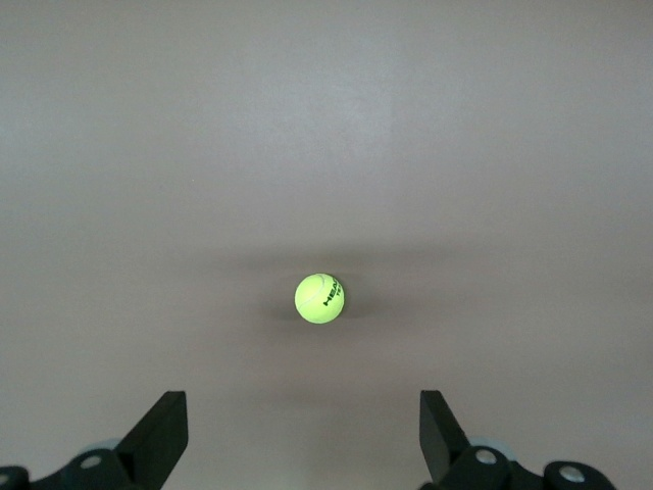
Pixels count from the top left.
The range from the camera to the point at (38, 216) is 55.8 centimetres.
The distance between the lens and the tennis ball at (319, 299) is 48.1 centimetres.
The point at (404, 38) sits 49.7 centimetres from the camera.
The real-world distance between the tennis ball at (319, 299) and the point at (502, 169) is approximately 29.7 centimetres.
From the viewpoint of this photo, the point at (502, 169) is 52.5 centimetres away.
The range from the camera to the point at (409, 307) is 56.6 centimetres.
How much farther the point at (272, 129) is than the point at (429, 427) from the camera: 38.6 centimetres.
